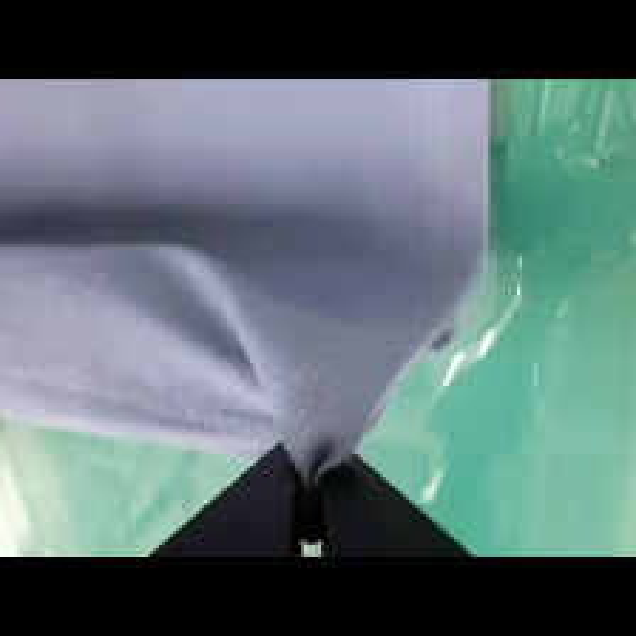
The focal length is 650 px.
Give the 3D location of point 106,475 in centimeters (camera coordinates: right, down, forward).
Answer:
(-8.5, 6.1, 32.5)

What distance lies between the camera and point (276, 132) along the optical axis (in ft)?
0.723

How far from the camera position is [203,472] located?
0.302m

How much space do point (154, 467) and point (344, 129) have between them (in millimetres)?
180

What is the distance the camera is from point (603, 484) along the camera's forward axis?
245 millimetres

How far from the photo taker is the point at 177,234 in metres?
0.250

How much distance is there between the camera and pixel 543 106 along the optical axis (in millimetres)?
195

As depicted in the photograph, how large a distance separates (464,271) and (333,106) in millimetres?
71

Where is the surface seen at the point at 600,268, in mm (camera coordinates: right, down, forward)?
(105, -27, 211)

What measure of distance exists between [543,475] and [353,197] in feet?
0.426

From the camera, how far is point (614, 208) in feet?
0.662

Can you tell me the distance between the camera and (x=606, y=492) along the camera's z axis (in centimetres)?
24.6

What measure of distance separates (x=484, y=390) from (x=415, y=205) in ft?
0.245

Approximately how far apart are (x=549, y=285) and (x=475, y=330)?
1.15 inches

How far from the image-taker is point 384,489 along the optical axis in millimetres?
133

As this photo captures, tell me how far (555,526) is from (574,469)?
2.9 centimetres

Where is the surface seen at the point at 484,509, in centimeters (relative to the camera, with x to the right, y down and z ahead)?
(8.5, 6.4, 26.8)

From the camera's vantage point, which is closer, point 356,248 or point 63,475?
point 356,248

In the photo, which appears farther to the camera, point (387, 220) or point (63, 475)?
point (63, 475)

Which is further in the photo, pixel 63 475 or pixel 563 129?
pixel 63 475

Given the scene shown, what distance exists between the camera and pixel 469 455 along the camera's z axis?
0.847ft
